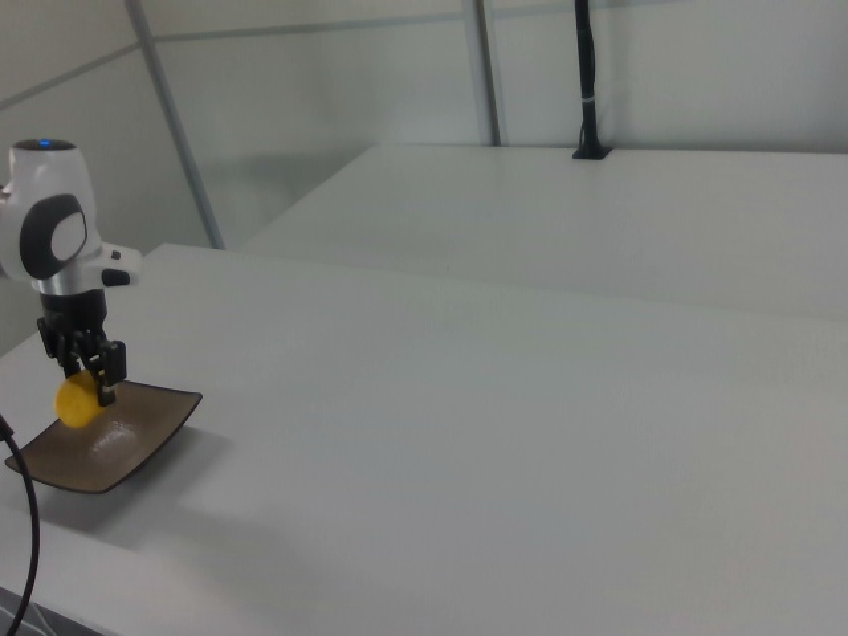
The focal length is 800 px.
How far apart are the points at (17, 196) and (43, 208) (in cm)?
2.9
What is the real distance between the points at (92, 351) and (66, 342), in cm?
4.2
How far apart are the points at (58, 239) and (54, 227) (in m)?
0.02
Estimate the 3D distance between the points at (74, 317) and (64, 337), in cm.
5.9
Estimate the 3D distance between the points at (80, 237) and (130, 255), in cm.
10.8
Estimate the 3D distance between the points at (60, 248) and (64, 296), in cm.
14.4
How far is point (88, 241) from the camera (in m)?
0.98
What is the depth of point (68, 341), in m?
1.06
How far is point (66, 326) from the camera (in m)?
1.01
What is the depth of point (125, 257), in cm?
101.7
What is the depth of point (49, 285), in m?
0.97
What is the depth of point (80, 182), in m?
0.94
